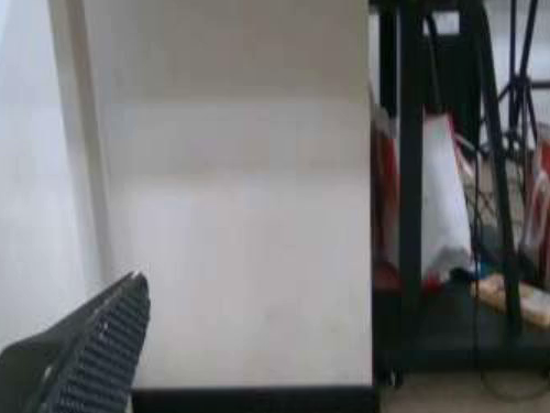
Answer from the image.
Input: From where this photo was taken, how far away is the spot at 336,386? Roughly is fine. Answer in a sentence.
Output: I'd say 936 mm.
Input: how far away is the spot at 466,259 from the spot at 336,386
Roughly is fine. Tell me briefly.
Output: roughly 397 mm
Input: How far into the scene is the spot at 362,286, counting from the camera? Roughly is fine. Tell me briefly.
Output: Approximately 901 mm.
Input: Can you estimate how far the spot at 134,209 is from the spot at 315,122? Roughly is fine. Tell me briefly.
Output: Somewhere around 317 mm.
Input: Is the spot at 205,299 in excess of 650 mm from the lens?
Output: yes
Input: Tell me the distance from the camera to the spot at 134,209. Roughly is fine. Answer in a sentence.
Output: I'd say 913 mm.
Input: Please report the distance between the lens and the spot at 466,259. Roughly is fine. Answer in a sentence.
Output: I'd say 1136 mm.
